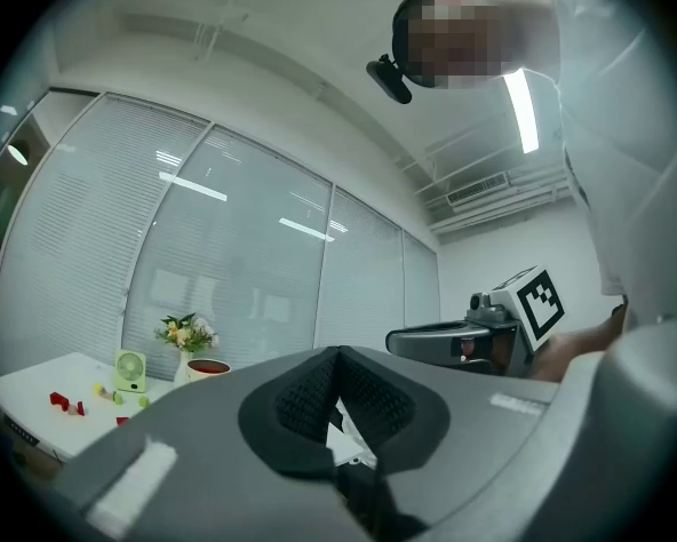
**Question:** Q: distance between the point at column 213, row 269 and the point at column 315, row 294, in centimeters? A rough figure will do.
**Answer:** approximately 65 cm

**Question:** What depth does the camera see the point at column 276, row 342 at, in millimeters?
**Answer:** approximately 962 mm

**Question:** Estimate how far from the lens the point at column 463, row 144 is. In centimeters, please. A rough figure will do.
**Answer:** approximately 171 cm

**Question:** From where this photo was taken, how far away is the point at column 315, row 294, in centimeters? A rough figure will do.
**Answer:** approximately 117 cm

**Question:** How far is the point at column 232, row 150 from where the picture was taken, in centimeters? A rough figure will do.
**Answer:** approximately 93 cm

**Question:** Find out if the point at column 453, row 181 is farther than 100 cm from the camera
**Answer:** yes

